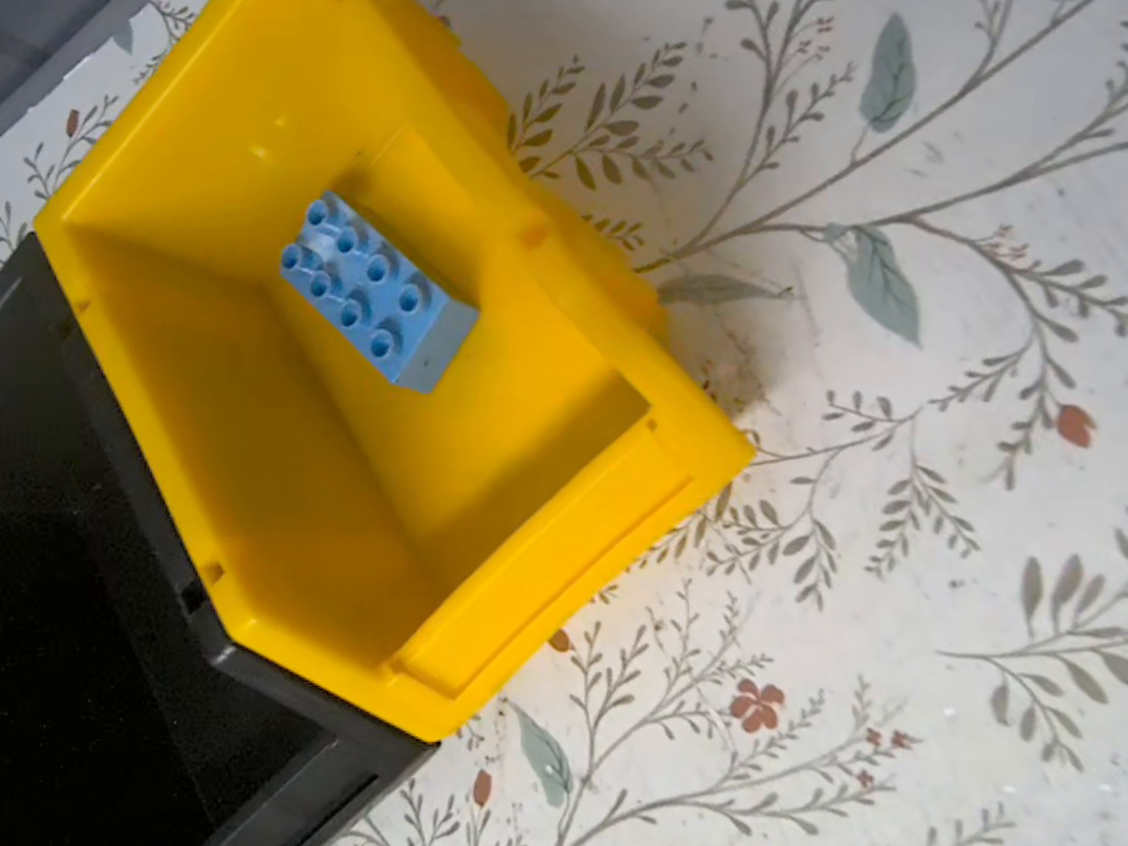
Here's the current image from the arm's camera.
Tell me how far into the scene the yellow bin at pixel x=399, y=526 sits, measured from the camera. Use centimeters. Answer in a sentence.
The camera is separated from the yellow bin at pixel x=399, y=526 by 29.6 centimeters.

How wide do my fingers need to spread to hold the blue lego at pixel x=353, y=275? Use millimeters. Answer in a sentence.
The width across the blue lego at pixel x=353, y=275 works out to 31 millimeters.

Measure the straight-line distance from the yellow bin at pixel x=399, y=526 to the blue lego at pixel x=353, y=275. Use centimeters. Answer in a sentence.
The blue lego at pixel x=353, y=275 lies at a distance from the yellow bin at pixel x=399, y=526 of about 7.6 centimeters.

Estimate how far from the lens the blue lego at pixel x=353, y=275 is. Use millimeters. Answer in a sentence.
The distance from the camera to the blue lego at pixel x=353, y=275 is 295 millimeters.

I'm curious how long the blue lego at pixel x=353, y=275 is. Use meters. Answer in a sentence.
The span of the blue lego at pixel x=353, y=275 along its longest direction is 0.068 meters.

